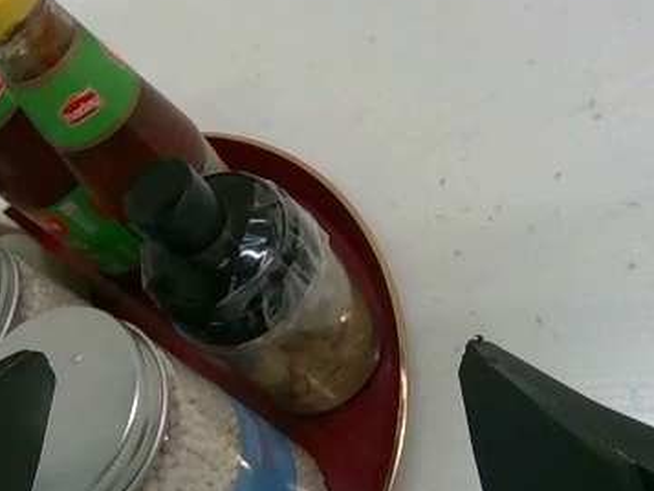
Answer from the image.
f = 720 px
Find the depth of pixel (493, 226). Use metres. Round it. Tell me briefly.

Estimated at 0.34 m.

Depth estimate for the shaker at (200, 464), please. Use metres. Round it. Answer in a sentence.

The shaker at (200, 464) sits about 0.20 m away.

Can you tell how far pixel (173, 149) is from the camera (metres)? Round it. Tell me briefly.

Depth: 0.28 m.

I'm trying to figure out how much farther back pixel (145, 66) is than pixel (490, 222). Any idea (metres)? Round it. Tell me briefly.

Around 0.14 m, I think.

